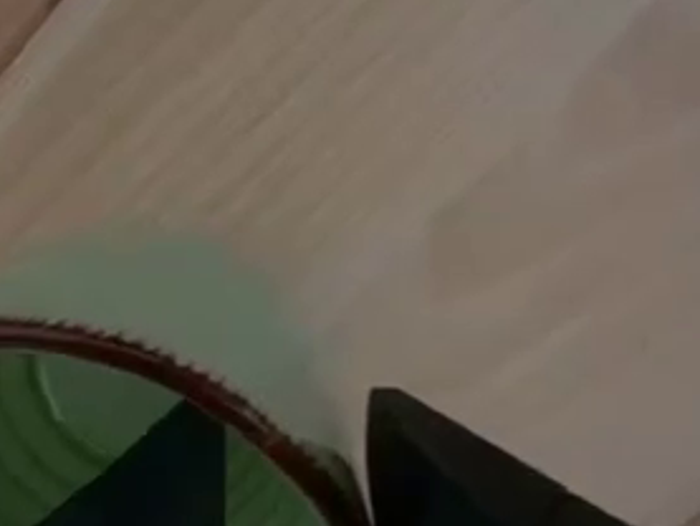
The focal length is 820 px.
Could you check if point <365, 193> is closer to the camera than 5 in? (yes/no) No.
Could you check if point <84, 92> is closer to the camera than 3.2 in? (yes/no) No.
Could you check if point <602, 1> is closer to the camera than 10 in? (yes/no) Yes.
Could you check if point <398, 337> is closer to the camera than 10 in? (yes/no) Yes.
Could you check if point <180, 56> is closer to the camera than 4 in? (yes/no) No.
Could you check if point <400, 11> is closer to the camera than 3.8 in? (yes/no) No.
